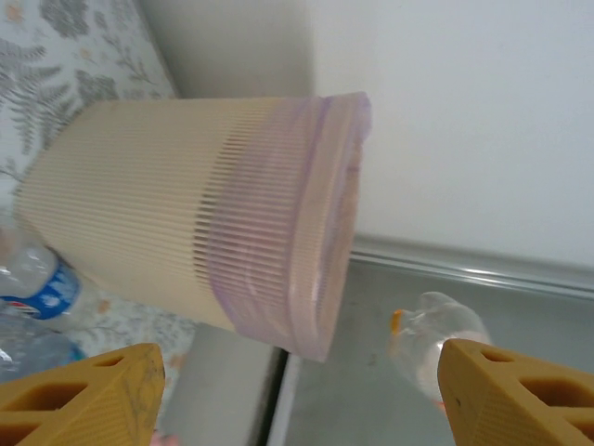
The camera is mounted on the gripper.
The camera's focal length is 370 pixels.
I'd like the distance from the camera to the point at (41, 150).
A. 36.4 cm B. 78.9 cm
A.
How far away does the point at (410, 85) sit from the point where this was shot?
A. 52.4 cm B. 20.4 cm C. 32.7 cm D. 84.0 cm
A.
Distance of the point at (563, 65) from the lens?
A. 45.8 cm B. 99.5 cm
A.
